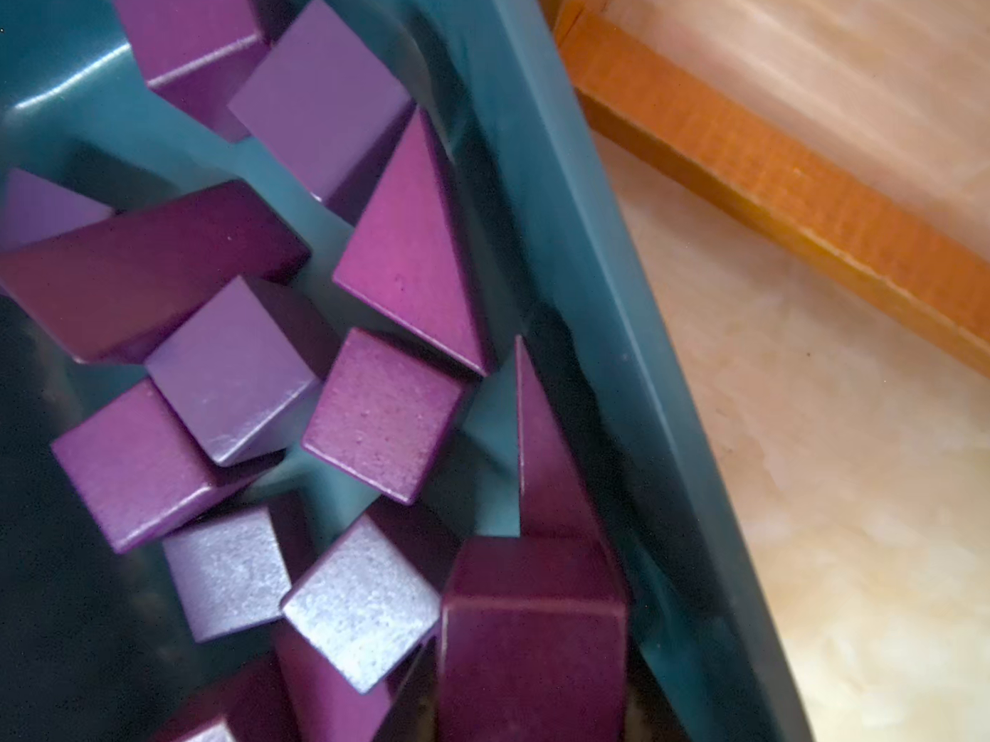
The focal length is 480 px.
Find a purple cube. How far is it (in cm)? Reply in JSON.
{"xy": [536, 611], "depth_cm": 7.4}
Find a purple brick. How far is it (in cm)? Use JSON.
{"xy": [322, 101], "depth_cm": 10.6}
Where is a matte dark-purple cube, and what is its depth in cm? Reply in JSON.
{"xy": [242, 365], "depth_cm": 11.0}
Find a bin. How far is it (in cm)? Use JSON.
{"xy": [18, 652], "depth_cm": 11.4}
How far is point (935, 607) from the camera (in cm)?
14.0
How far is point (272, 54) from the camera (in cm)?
10.6
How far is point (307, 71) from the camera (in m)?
0.11
